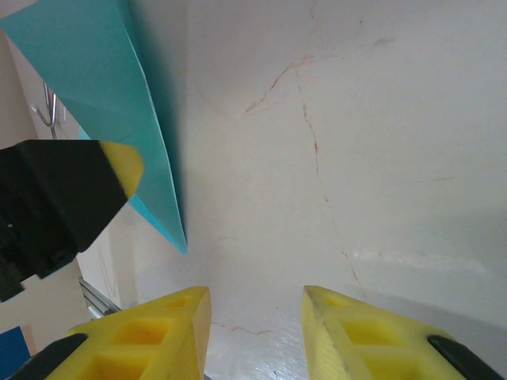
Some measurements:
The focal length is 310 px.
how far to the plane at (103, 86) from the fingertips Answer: 6.7 inches
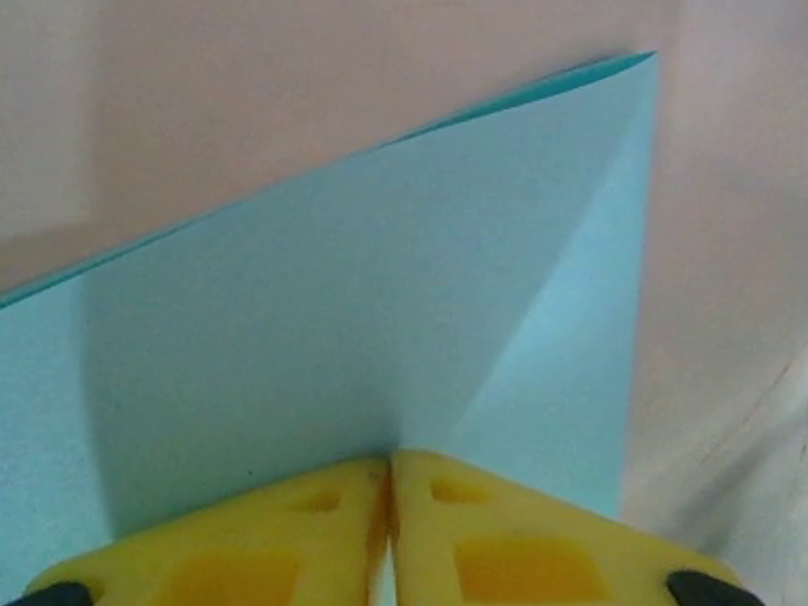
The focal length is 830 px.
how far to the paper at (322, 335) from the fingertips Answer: 1.0 inches
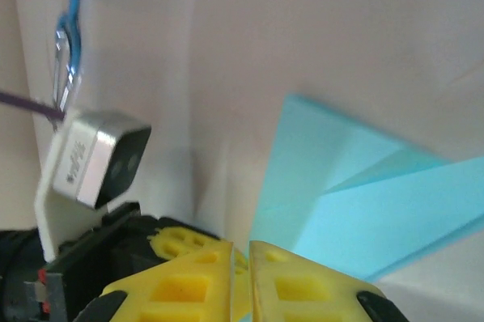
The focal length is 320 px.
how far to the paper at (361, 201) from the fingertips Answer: 2.3 inches
